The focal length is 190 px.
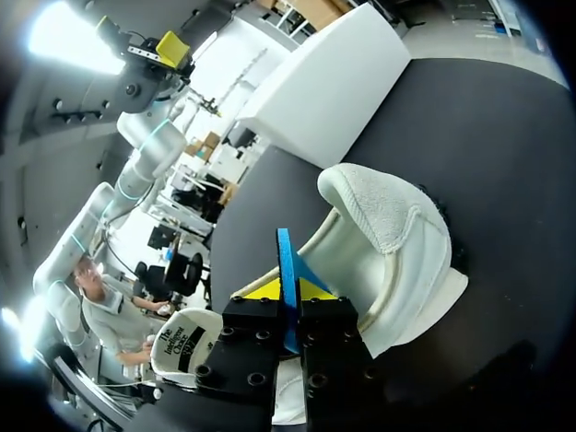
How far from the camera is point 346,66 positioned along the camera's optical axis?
8.22 inches

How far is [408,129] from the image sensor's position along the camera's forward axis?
0.20m

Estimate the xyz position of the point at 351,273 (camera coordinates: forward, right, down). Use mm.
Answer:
(123, 43, 39)

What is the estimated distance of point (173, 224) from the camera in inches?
75.90

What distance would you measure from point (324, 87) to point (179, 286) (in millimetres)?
2415

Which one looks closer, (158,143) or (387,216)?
(387,216)

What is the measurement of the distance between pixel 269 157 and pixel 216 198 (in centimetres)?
398.3

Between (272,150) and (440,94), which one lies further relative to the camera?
(272,150)

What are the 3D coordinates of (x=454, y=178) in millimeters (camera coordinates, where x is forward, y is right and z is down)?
(131, 157, -34)

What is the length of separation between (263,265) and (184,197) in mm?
4127

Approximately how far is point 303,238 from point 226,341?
216mm

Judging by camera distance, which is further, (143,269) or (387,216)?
(143,269)

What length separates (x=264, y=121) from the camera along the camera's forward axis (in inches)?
8.60

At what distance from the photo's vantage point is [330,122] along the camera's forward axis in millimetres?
245

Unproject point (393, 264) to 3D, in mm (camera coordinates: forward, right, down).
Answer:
(83, 51, 24)

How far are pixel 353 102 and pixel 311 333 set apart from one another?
0.946ft

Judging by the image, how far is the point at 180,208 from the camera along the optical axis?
190.6 cm

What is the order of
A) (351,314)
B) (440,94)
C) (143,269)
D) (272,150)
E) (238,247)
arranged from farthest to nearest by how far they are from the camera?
1. (143,269)
2. (272,150)
3. (238,247)
4. (440,94)
5. (351,314)

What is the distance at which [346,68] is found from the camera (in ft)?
0.69

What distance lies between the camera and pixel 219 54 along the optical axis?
3142 millimetres

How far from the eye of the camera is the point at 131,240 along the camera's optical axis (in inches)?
159.27

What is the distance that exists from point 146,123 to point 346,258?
1.411 ft

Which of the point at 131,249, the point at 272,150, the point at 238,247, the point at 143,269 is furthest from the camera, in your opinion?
the point at 131,249
